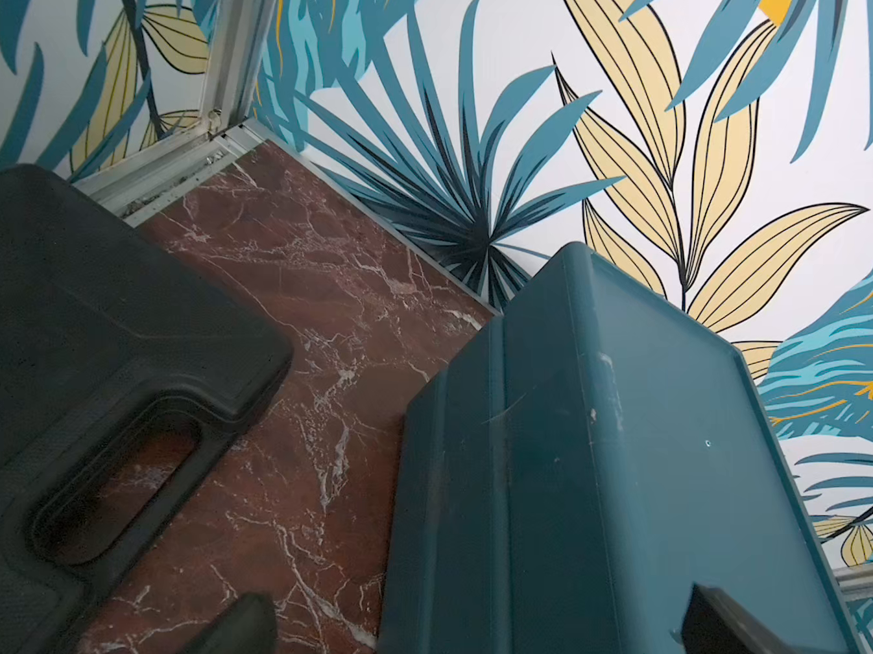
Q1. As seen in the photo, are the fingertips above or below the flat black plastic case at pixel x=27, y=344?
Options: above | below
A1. below

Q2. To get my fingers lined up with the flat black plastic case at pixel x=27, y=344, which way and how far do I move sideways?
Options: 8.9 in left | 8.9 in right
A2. 8.9 in left

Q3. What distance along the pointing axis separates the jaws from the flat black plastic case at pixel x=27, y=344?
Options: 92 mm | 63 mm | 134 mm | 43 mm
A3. 134 mm

